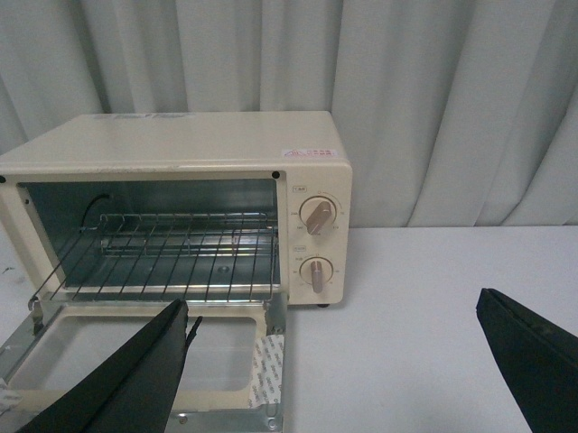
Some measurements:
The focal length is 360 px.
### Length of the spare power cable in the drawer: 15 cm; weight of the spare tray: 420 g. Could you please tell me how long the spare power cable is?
15 cm

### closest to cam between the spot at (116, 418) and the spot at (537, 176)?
spot at (116, 418)

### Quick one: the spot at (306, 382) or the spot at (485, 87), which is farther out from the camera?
spot at (485, 87)

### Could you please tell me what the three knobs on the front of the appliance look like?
There are actually only two knobs, and they are a beige or brownish colour.

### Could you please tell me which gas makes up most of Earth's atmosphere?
Nitrogen

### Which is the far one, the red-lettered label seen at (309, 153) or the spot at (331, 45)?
spot at (331, 45)

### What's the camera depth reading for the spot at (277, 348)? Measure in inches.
14.1

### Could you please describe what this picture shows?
A cream toaster oven with its door open sits on a white surface in front of pale curtains, with two dark gripper fingers in the foreground.

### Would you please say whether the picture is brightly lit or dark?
Brightly lit

